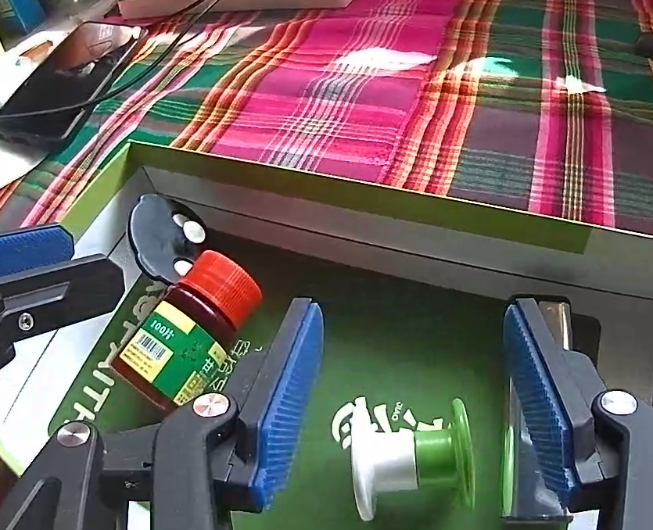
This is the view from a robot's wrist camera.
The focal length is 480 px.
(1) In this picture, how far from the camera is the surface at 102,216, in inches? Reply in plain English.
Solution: Maybe 8.2 inches.
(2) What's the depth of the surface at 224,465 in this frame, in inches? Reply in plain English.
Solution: The surface at 224,465 sits about 3.0 inches away.
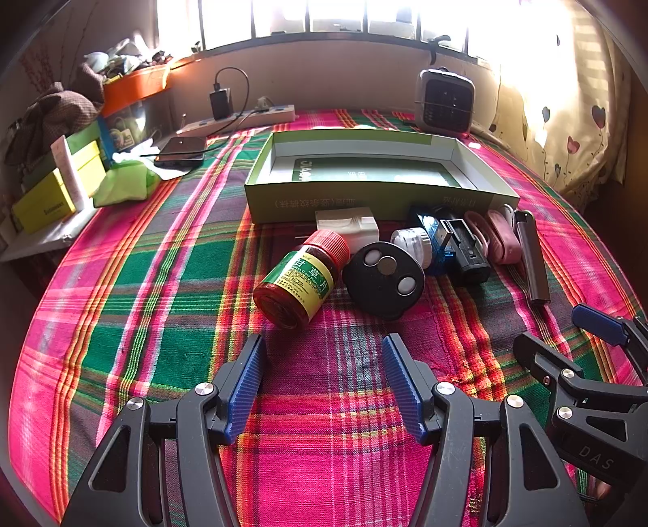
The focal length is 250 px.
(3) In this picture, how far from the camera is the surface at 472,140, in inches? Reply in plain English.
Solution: Maybe 16.0 inches.
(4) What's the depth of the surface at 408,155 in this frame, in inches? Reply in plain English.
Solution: The surface at 408,155 sits about 11.2 inches away.
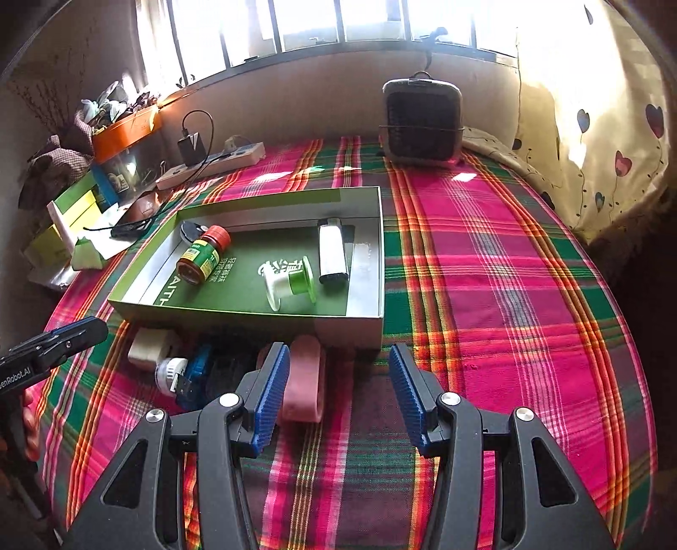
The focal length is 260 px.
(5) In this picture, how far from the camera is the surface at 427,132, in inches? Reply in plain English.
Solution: Maybe 11.7 inches.
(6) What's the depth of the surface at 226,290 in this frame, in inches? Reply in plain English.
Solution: The surface at 226,290 sits about 8.3 inches away.
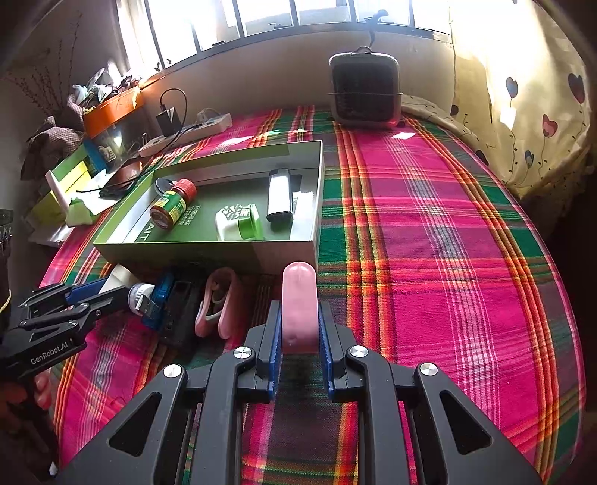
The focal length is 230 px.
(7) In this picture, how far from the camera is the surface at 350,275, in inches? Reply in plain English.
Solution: Maybe 6.1 inches.
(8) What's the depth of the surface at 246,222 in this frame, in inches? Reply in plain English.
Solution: The surface at 246,222 sits about 6.6 inches away.
